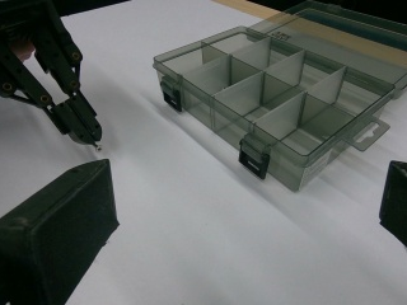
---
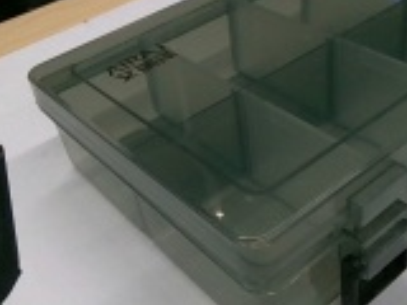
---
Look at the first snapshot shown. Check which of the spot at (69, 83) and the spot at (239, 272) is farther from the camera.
the spot at (69, 83)
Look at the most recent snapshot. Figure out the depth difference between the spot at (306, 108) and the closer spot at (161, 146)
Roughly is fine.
57 millimetres
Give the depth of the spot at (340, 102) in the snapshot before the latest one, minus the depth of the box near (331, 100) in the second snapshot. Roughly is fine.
48 millimetres
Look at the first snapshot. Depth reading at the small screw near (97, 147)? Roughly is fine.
246 millimetres
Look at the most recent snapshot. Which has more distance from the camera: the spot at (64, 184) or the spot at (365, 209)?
the spot at (64, 184)
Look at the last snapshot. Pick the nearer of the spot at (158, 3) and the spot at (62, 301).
the spot at (62, 301)
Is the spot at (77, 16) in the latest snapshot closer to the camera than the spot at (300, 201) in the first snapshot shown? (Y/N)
N
